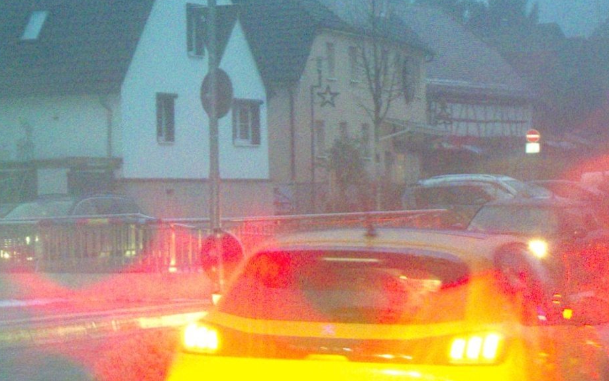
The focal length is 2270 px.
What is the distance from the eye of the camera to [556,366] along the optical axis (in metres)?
10.4

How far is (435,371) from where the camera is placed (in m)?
9.54

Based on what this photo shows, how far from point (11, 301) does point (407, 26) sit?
20276 millimetres

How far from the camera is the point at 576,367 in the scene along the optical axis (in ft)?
35.7

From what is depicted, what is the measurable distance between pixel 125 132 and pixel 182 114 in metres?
2.65

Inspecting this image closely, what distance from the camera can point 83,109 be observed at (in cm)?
5853

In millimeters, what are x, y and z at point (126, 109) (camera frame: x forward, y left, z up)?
(57835, 4553, 2049)

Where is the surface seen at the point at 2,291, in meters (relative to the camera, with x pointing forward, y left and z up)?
(28.11, 3.75, -1.25)

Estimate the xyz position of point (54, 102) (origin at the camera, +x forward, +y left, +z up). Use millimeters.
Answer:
(58729, 6493, 2271)

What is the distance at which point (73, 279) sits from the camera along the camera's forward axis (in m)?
29.5

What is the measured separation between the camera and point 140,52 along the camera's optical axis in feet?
191

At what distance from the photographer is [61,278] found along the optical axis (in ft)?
97.1

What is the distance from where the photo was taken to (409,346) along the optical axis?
9.63 metres

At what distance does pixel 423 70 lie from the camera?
47.0 metres
